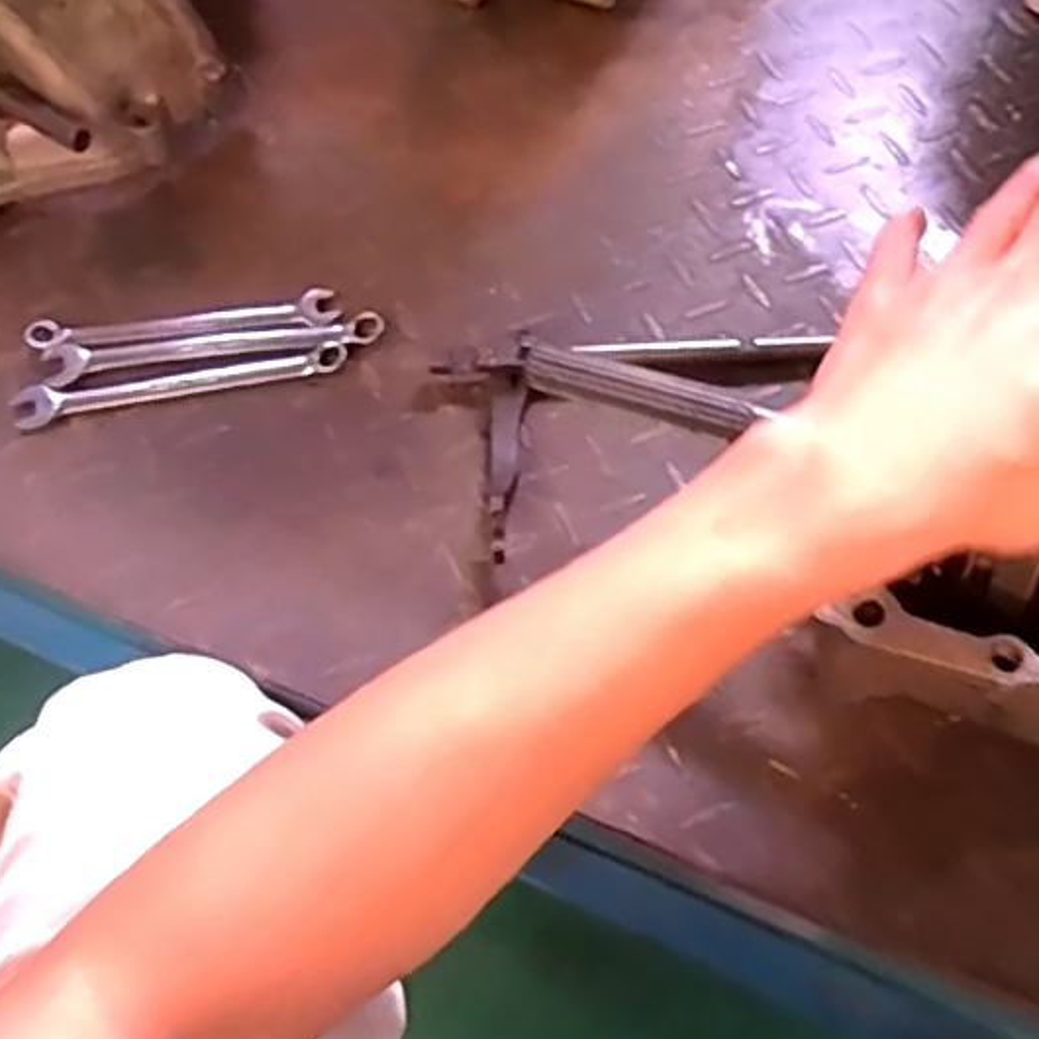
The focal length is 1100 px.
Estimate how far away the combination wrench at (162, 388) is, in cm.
54.3
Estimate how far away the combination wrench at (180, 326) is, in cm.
56.2
